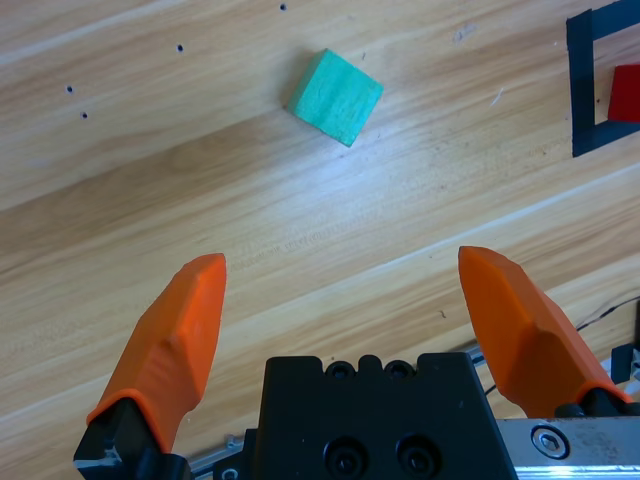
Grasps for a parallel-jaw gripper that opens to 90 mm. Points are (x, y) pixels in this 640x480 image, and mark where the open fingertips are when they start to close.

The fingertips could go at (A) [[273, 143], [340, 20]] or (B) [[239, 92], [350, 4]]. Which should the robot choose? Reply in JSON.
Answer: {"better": "A", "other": "slips"}

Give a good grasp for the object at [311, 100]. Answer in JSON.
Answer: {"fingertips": [[285, 71], [367, 123]]}

